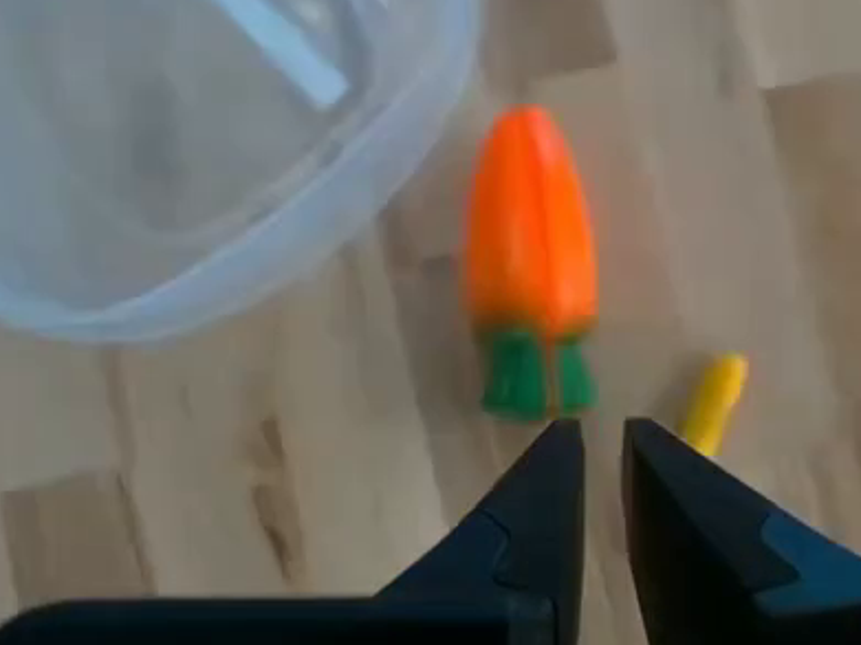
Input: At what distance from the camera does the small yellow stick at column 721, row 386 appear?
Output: 8.8 inches.
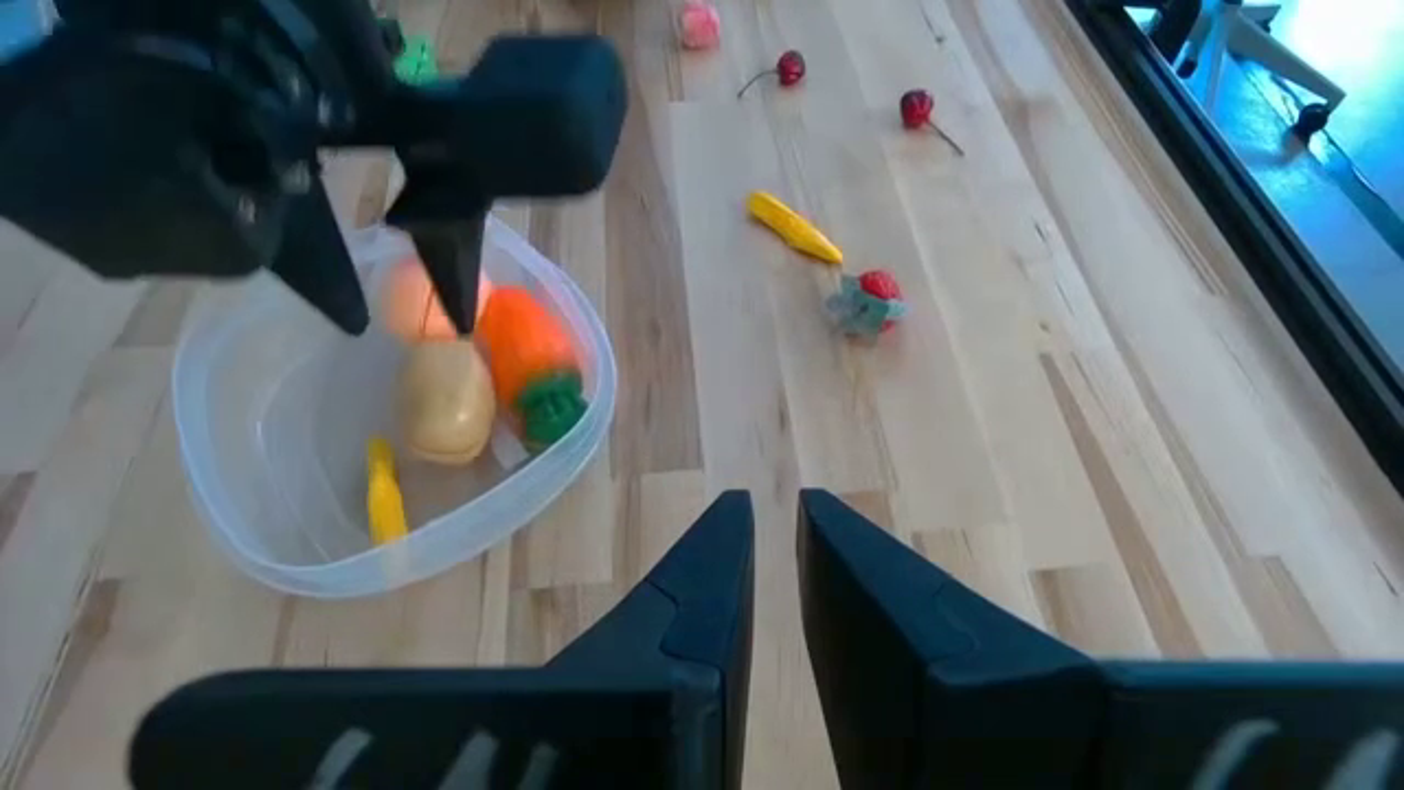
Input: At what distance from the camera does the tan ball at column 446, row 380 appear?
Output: 13.0 inches.
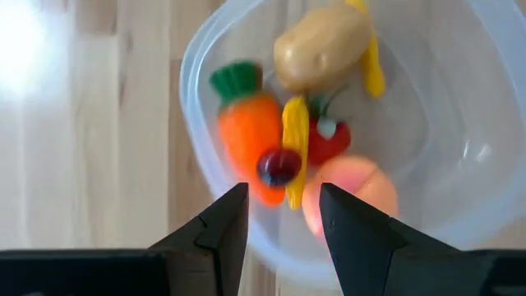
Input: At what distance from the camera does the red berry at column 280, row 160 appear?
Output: 5.7 inches.
